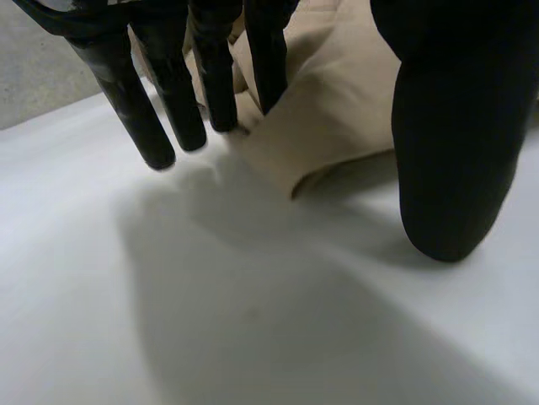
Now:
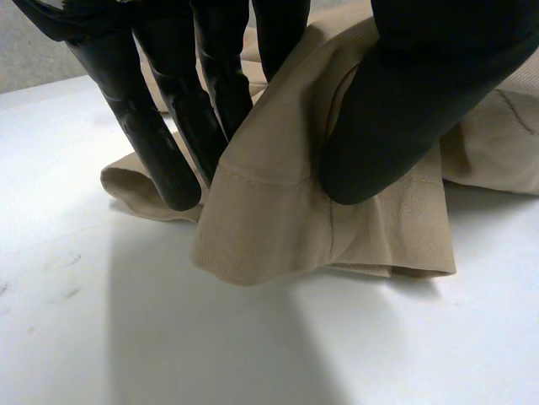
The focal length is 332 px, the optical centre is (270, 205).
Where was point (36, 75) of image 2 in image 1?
out of view
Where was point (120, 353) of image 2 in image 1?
out of view
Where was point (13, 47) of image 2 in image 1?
out of view
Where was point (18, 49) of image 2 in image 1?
out of view
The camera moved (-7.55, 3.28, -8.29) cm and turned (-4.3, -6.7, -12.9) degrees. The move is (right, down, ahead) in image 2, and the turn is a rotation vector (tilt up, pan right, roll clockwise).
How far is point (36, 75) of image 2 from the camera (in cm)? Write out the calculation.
In image 1: out of view, so can't triangulate
Estimated depth ~ 58.2 cm
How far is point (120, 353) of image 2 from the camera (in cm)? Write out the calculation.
In image 1: out of view, so can't triangulate
Estimated depth ~ 12.0 cm
